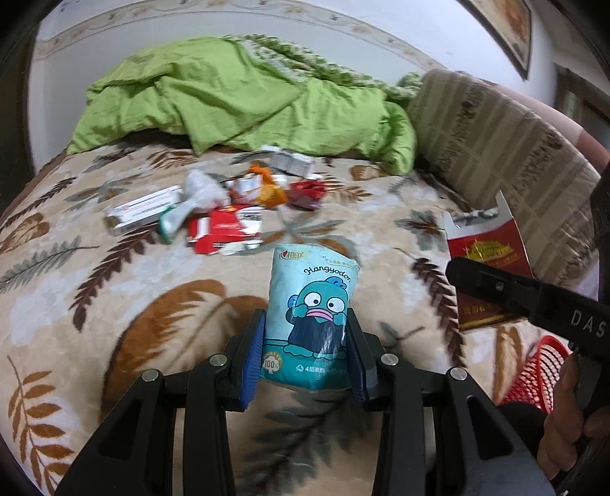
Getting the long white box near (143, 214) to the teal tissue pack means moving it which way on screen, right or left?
right
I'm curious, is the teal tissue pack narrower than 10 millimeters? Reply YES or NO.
NO
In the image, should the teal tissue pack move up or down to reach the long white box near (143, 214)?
up
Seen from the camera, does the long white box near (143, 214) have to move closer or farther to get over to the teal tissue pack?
closer
